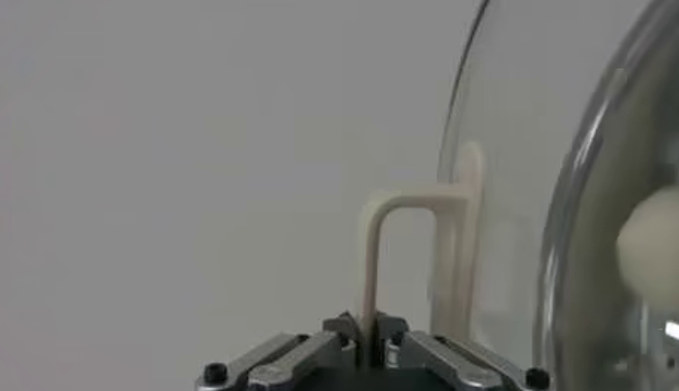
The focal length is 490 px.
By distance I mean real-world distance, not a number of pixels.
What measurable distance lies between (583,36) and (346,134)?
0.793 ft

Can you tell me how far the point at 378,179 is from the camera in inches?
19.87

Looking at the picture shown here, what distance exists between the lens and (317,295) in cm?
53.1

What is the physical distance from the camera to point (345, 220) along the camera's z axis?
1.683 feet

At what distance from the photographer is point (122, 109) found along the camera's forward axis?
48.2 cm

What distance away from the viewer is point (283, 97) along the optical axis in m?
0.48

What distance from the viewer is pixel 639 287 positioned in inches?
10.78

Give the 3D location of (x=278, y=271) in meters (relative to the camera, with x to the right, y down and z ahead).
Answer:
(-0.065, 0.081, 0.525)

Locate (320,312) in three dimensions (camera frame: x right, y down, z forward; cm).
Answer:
(-2.1, 12.8, 53.5)

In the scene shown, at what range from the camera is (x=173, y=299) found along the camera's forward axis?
52.9 cm

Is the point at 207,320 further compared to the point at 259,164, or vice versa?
the point at 207,320

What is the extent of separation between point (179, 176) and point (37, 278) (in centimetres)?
19.6

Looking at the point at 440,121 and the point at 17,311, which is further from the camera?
the point at 17,311

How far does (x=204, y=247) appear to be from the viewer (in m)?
0.52

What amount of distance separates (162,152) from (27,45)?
161mm

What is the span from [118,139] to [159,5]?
136mm

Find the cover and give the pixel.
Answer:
[520,150]
